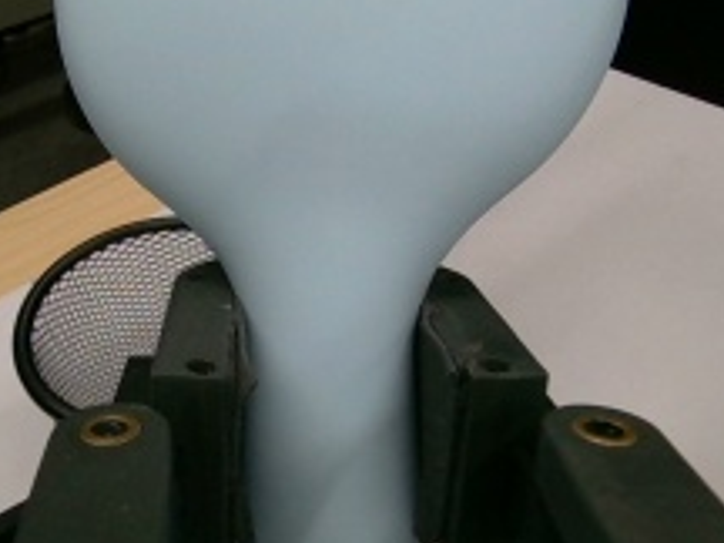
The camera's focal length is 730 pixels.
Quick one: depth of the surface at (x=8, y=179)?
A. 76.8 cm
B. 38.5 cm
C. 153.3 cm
C
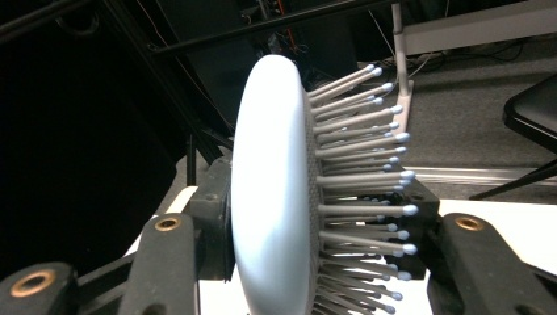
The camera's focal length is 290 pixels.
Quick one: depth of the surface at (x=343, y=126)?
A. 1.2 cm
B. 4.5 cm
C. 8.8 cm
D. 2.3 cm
C
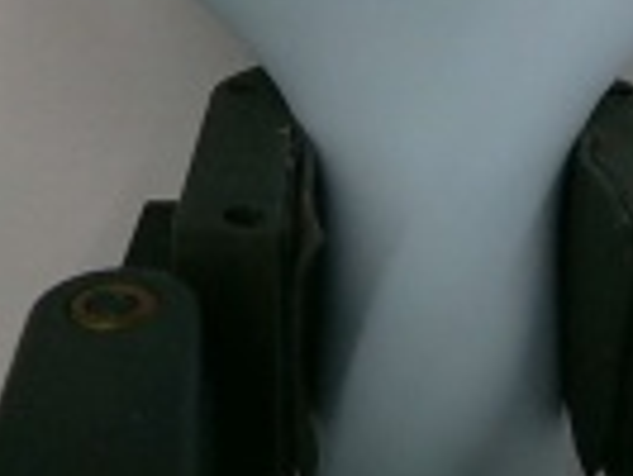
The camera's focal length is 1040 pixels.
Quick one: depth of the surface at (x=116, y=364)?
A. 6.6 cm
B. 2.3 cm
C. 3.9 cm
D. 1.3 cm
A
